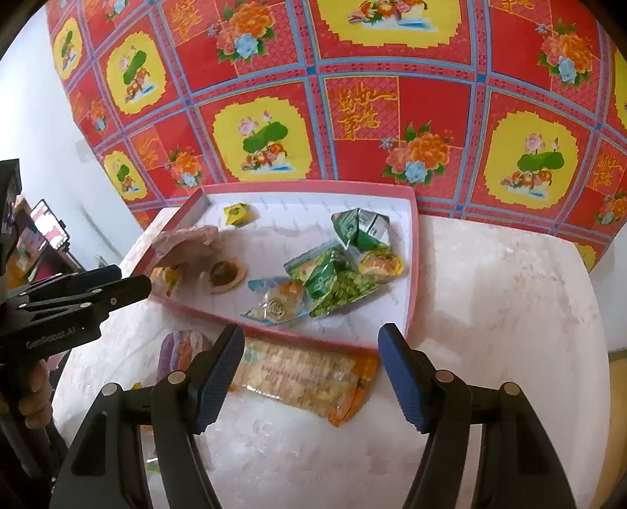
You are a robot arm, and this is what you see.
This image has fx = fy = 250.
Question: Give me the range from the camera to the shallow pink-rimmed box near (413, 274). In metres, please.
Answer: ~0.178 m

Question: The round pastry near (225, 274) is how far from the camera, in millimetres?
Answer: ~228 mm

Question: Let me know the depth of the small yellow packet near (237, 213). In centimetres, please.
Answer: ~28.1 cm

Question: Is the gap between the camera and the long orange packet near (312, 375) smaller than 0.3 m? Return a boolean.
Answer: true

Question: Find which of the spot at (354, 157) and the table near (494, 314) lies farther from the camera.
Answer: the spot at (354, 157)

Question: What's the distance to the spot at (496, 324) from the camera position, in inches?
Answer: ~6.2 in

